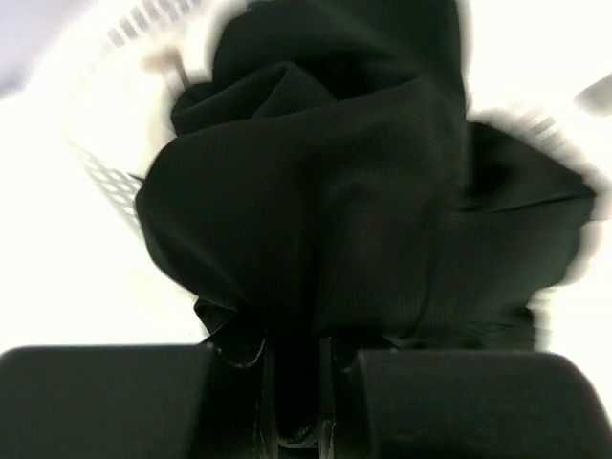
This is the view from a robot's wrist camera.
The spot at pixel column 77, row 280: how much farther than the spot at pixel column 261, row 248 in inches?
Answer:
10.0
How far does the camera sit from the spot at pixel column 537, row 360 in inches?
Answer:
1.3
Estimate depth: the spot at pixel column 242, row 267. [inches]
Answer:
3.5
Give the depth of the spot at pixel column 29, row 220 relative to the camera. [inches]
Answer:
13.6
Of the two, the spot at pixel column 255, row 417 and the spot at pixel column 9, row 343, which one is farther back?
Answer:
spot at pixel column 9, row 343
